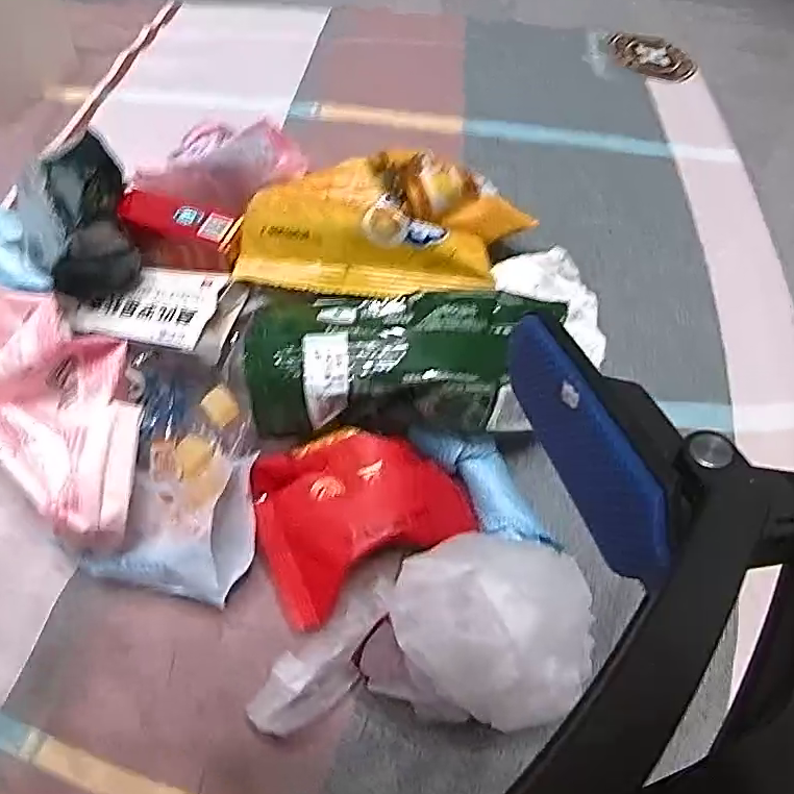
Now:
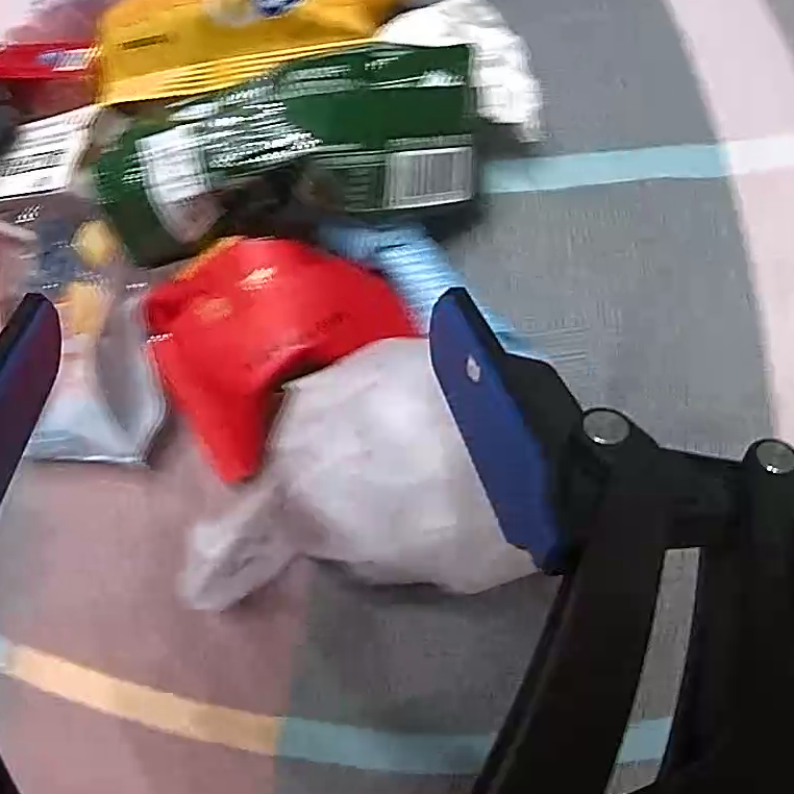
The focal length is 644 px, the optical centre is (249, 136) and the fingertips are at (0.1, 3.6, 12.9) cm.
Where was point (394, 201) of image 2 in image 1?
[489, 424]
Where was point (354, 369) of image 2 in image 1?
[456, 556]
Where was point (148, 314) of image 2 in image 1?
[250, 475]
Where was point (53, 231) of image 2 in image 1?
[156, 377]
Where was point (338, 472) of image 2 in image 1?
[434, 632]
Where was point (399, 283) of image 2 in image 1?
[473, 488]
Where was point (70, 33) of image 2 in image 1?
[203, 196]
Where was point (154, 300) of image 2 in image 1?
[258, 465]
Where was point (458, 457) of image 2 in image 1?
[534, 627]
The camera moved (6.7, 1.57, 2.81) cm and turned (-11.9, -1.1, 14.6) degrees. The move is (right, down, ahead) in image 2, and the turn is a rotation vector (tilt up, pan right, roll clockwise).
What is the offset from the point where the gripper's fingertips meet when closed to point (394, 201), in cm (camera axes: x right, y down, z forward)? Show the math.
Same point in image 1: (489, 424)
Lens distortion: too large to triangulate
Depth ≈ 19.5 cm
Right of the camera = (x - centre x) × depth / focal length = (394 - 249) × 19.5 / 644 = 4.4 cm
Down from the camera = (y - centre y) × depth / focal length = (201 - 136) × 19.5 / 644 = 2.0 cm
From the fingertips = (right, down, depth) - fingertips = (4.4, 2.0, 19.5) - (0.1, 3.6, 12.9) = (4.3, -1.6, 6.6) cm
Between the fingers? no
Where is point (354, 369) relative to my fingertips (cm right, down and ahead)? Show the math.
Same point in image 1: (456, 556)
Lens distortion: too large to triangulate
Depth ≈ 15.0 cm
Right of the camera ≈ 2.6 cm
Down from the camera ≈ 5.8 cm
From the fingertips = (right, down, depth) - fingertips = (2.6, 5.8, 15.0) - (0.1, 3.6, 12.9) = (2.5, 2.2, 2.1) cm
Between the fingers? no
